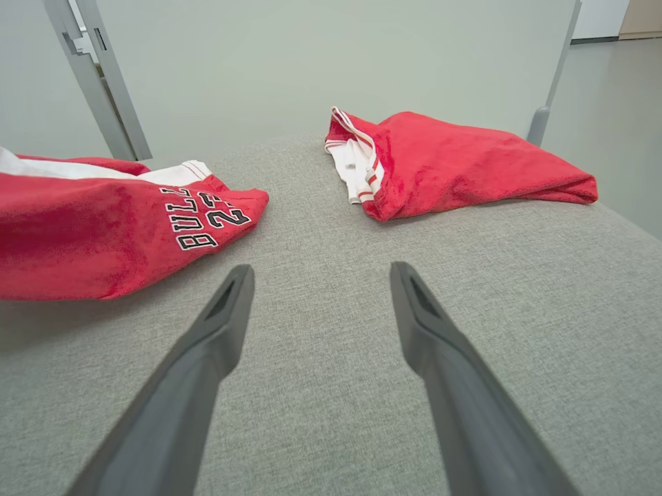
* **closer to camera (the spot at pixel (241, 428) vs the folded red garment @ (454, 161)):** The spot at pixel (241, 428)
* **closer to camera (the spot at pixel (498, 205) vs the spot at pixel (23, 341)):** The spot at pixel (23, 341)
* **closer to camera (the spot at pixel (314, 464) vs the spot at pixel (596, 339)):** The spot at pixel (314, 464)
* **closer to camera (the spot at pixel (530, 139) vs the spot at pixel (589, 350)):** The spot at pixel (589, 350)
* **dist the folded red garment @ (454, 161) to the spot at pixel (241, 428):** 26cm
